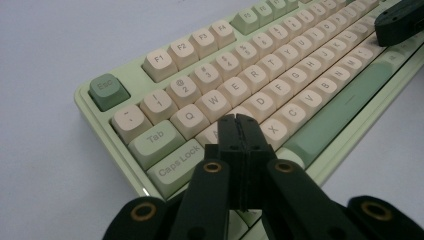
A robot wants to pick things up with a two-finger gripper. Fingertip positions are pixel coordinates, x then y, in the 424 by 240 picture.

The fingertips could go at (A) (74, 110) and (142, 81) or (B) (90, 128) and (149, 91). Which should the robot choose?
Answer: A

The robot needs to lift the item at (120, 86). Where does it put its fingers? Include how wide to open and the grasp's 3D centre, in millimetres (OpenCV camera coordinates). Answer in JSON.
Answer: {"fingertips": [[77, 111], [136, 78]], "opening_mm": 40, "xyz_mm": [-64, -16, 135]}

